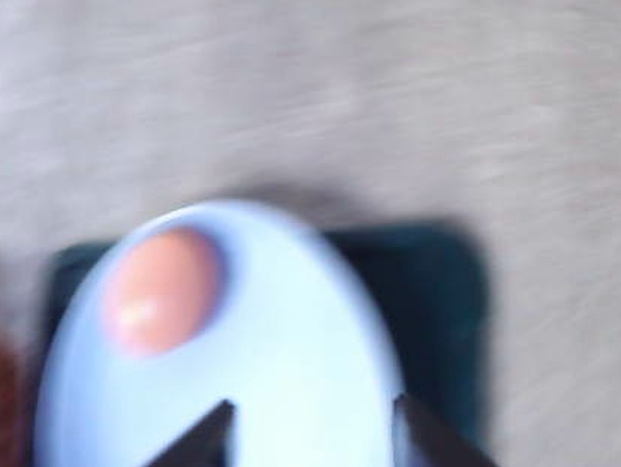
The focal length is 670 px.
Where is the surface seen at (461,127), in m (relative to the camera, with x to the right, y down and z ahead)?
(0.061, -0.042, 0.273)

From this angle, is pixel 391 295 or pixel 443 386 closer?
pixel 443 386

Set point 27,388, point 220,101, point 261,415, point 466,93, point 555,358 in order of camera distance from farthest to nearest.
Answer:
1. point 27,388
2. point 220,101
3. point 261,415
4. point 466,93
5. point 555,358

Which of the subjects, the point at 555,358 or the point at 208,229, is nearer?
the point at 555,358

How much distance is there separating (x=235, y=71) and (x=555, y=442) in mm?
233

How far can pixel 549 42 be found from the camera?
0.843 ft

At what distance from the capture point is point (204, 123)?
362mm

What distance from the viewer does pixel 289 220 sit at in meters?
0.32

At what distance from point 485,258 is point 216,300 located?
123 mm

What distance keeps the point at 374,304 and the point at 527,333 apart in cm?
6.2

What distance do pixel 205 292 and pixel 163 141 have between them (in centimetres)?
11.9

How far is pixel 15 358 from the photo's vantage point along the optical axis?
394mm

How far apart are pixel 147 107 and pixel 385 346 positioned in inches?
8.23

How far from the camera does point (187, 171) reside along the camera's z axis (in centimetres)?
36.4

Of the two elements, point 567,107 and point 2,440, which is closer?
point 567,107

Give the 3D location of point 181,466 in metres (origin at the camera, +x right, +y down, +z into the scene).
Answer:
(-0.018, 0.032, 0.094)

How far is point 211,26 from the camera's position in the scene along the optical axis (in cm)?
37.0

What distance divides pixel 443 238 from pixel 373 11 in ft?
0.37

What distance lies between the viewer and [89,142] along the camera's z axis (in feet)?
1.38

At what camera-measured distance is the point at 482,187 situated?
0.26m

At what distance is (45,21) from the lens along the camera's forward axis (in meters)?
0.47

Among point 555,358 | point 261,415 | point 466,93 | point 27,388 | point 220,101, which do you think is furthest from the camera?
point 27,388

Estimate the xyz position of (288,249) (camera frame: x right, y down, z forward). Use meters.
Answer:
(-0.010, 0.007, 0.296)
